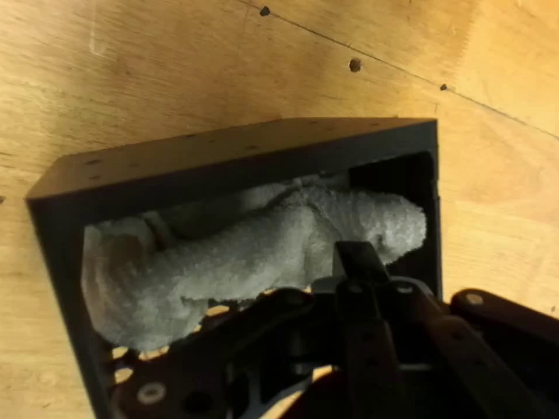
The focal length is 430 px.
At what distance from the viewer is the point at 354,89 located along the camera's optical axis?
0.948ft

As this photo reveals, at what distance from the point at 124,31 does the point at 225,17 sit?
0.057m

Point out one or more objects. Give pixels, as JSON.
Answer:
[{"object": "grey cloth", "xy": [246, 251]}]

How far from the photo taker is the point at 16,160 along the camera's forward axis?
22.0 cm

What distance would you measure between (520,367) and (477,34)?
0.286m

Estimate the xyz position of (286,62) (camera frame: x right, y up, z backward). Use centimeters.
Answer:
(0.4, 9.2, -26.6)

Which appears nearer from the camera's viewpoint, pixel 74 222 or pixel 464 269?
pixel 74 222

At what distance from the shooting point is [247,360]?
0.098 meters

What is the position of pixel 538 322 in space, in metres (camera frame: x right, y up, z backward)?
(0.067, -0.029, -0.110)

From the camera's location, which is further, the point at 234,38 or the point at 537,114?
the point at 537,114

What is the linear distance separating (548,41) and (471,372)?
36.3 cm

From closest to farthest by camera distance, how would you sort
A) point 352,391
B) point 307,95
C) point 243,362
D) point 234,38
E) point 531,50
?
point 352,391
point 243,362
point 234,38
point 307,95
point 531,50

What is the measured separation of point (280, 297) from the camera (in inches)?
4.70

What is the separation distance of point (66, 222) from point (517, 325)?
0.121 m

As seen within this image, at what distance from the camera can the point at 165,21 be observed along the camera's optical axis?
0.235 meters

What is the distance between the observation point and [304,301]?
0.119 meters

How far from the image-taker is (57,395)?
25.3 centimetres

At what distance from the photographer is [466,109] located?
331 mm
